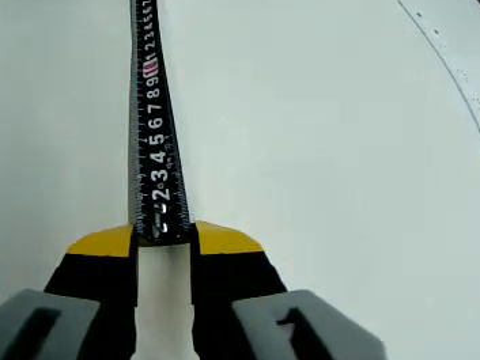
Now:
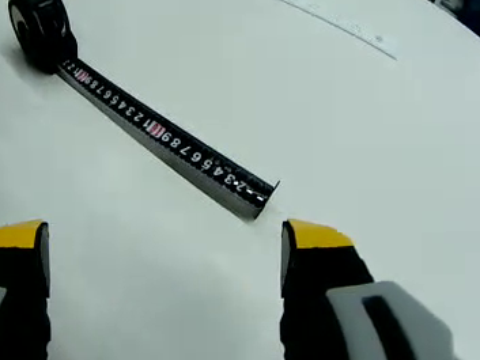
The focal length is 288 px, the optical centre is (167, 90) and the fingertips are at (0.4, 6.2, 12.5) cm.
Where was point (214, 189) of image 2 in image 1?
[134, 168]
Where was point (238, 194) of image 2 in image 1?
[148, 199]
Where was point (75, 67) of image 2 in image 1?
out of view
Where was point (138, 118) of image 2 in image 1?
[148, 47]
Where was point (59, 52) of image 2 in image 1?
out of view
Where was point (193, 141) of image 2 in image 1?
[166, 106]
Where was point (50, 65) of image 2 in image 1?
out of view
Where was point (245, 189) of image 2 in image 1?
[160, 200]
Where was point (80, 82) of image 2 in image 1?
out of view
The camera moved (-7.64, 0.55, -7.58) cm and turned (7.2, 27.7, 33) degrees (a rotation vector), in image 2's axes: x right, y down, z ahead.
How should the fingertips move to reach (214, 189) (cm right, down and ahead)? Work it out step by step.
In image 1: (134, 168)
Lens distortion: small
Without the rotation = (134, 168) rotated by (-7.2, -27.7, -33) degrees = (50, 273)
Parallax in x = 50 - 214 = -164 px
Pixels from centre = 50 - 167 = -117 px
Depth = (focal length * move right - pixels from centre * move ahead) / parallax = (288 * (-7.64) - (-117) * (-7.58)) / (-164) = (-2200.32 - 886.86) / (-164) = -3087.18 / (-164) = 18.8 cm
Right of the camera ≈ 3.2 cm
Down from the camera ≈ 6.8 cm
Offset = (right, down, depth) - fingertips = (3.2, 6.8, 18.8) - (0.4, 6.2, 12.5) = (2.8, 0.6, 6.3) cm
Between the fingers? no
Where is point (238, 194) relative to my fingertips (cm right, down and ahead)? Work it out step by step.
In image 1: (148, 199)
Lens distortion: small
Without the rotation = (148, 199) rotated by (-7.2, -27.7, -33) degrees = (85, 290)
Parallax in x = 85 - 238 = -153 px
Pixels from centre = 85 - 167 = -82 px
Depth = (focal length * move right - pixels from centre * move ahead) / parallax = (288 * (-7.64) - (-82) * (-7.58)) / (-153) = (-2200.32 - 621.56) / (-153) = -2821.88 / (-153) = 18.4 cm
Right of the camera ≈ 4.8 cm
Down from the camera ≈ 7.1 cm
Offset = (right, down, depth) - fingertips = (4.8, 7.1, 18.4) - (0.4, 6.2, 12.5) = (4.4, 0.9, 5.9) cm
Between the fingers? no
